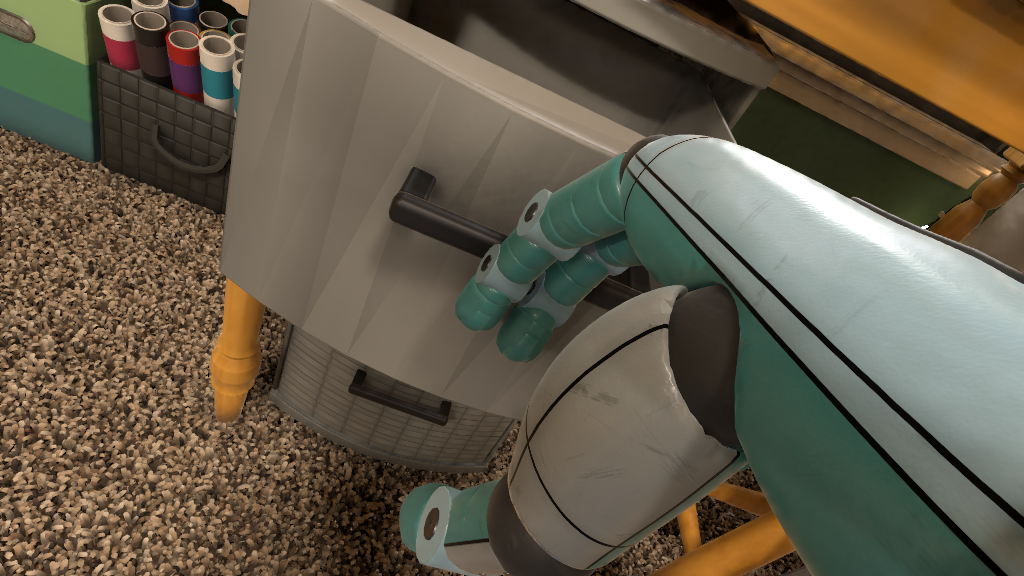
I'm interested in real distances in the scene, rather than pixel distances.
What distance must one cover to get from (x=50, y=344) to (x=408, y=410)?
45.5 cm

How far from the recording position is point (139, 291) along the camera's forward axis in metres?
0.79

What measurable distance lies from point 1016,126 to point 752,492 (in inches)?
17.86

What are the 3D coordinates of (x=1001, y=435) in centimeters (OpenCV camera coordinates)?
(4.6, 1.4, 5.2)

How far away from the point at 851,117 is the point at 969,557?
4.278ft

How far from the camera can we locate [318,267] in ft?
0.96

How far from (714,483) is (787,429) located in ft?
0.09

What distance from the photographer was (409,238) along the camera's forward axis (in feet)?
0.87

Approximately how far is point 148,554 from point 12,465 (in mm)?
172

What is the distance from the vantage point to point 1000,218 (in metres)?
1.11

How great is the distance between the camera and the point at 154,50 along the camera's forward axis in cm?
78.2

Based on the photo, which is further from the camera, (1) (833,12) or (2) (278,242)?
(1) (833,12)

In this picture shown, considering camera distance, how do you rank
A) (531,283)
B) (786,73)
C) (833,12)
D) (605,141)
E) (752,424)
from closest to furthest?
(752,424) < (531,283) < (605,141) < (833,12) < (786,73)

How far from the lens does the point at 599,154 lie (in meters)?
0.23

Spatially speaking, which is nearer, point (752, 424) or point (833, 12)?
point (752, 424)

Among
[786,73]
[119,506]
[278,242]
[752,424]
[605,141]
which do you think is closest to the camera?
[752,424]

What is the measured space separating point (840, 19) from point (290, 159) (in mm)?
338

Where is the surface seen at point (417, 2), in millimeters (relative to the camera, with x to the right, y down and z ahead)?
(-91, -275, 539)

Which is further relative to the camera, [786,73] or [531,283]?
[786,73]

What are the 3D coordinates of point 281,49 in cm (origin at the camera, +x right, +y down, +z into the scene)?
(-9.7, -10.1, 23.7)

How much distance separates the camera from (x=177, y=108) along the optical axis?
2.751 feet

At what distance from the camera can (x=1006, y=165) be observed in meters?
1.02

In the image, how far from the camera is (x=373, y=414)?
27.38 inches
